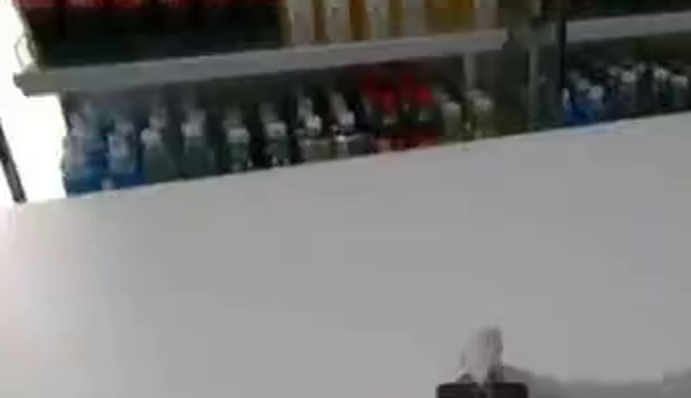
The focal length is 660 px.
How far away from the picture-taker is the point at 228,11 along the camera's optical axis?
1237mm

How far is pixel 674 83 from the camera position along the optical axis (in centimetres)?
141.8

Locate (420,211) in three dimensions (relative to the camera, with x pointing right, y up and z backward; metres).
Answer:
(0.054, -0.009, -0.466)

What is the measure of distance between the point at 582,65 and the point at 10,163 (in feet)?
3.936

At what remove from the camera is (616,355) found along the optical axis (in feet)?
1.002

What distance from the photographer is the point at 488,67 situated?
144.4 cm

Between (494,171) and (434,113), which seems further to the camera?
(434,113)

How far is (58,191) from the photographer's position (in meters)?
1.941

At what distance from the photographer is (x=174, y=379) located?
12.90 inches

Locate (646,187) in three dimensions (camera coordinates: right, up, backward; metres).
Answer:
(0.225, 0.009, -0.468)

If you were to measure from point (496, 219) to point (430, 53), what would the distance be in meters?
0.901

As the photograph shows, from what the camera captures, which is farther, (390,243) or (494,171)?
(494,171)

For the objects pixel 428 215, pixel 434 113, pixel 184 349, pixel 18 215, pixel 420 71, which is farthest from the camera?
pixel 420 71

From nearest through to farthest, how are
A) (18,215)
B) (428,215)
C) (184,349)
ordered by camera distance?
(184,349), (428,215), (18,215)

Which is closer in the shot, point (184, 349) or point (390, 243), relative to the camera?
point (184, 349)

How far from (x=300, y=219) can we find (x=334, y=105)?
968 mm

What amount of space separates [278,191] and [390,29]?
0.847 metres

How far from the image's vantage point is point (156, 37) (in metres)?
1.242

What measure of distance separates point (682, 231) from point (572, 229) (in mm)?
72

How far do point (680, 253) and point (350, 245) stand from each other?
208 mm

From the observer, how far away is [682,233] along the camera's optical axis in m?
0.404

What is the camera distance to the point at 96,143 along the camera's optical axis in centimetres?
136.7

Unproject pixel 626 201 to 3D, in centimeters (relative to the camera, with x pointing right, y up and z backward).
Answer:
(20.2, -0.1, -45.1)
